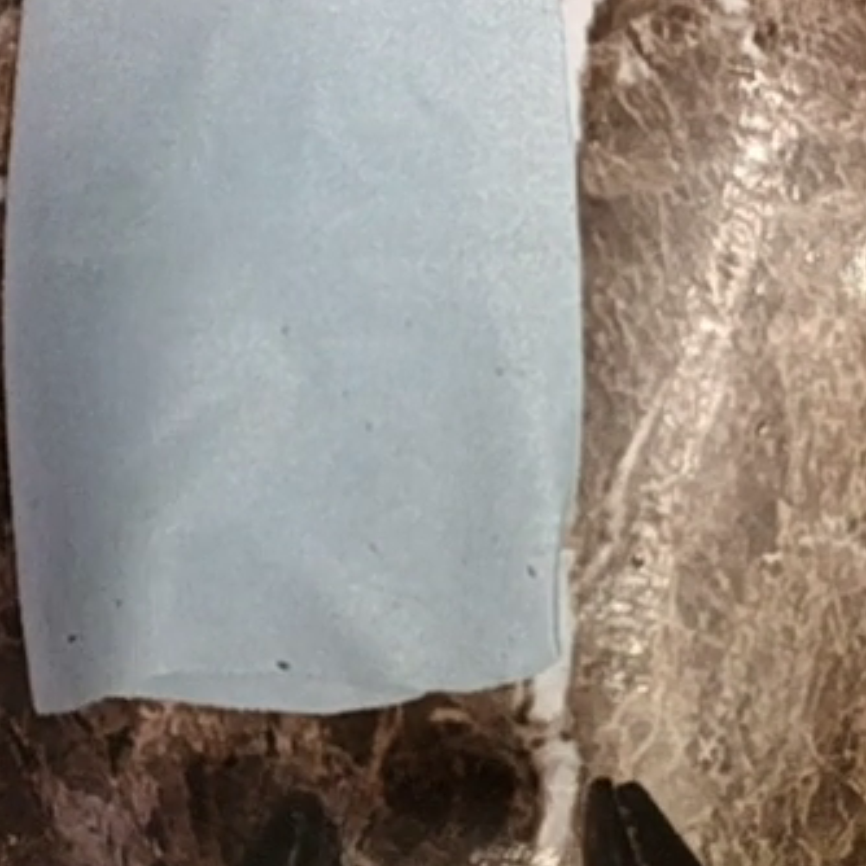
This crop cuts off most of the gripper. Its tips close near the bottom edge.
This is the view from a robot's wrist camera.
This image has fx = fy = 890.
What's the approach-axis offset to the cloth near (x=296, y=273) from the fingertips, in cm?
4 cm forward.
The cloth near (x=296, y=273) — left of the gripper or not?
yep
